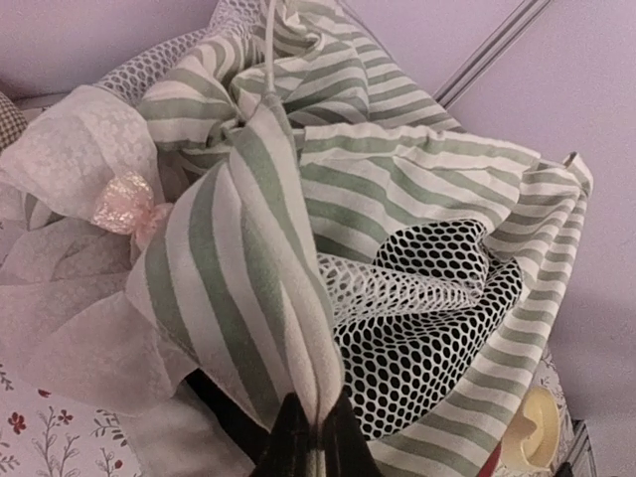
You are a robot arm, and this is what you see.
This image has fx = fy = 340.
Where along the depth axis is point (x=585, y=265), counting from the camera? No need to be exact. 459 mm.
How far does the camera sit from point (x=452, y=72)? No need to be exact. 592 mm.
Does the camera see point (x=483, y=79) from a shorter distance than point (x=91, y=435)? (Y/N) N.
Point (x=551, y=435) and point (x=333, y=464): which of them is farther from the lens? Point (x=551, y=435).
How far away from the viewer does point (x=533, y=66) sit? No need to be exact. 484 mm.
